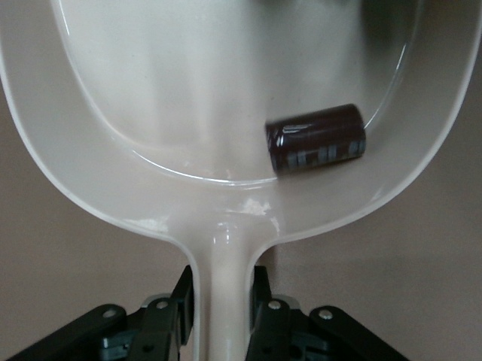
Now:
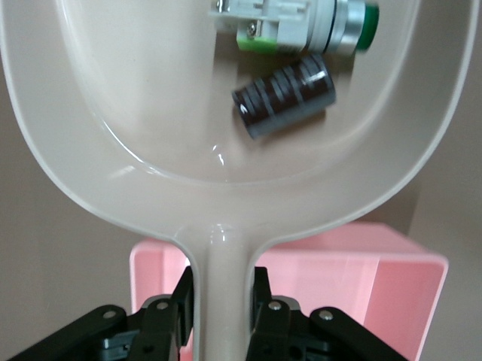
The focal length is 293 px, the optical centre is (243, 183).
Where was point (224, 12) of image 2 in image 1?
out of view
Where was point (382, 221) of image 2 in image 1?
out of view
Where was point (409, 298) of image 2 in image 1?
out of view
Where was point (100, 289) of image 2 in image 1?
out of view
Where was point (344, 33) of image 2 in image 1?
out of view
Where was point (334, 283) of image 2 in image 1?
out of view
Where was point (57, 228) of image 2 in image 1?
out of view
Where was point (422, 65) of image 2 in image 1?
out of view
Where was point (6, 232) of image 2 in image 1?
out of view
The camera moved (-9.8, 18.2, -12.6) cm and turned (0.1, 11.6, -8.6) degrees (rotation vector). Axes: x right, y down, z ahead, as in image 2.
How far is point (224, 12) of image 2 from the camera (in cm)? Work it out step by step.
Same point in image 1: out of view, so can't triangulate
Depth by eye ≈ 17.2 cm
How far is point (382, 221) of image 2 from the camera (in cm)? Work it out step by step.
Same point in image 1: out of view, so can't triangulate
Depth by eye ≈ 39.0 cm
